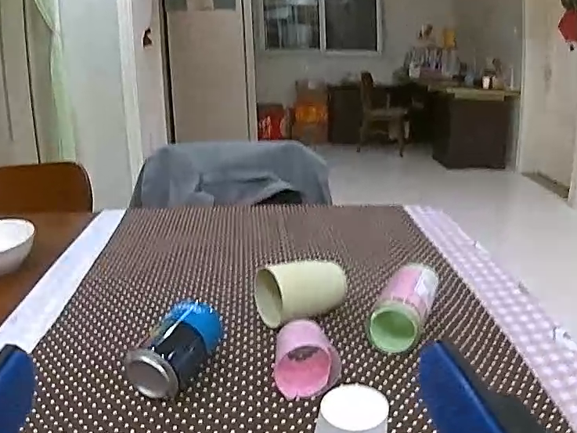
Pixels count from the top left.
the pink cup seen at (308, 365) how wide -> 2.6 inches
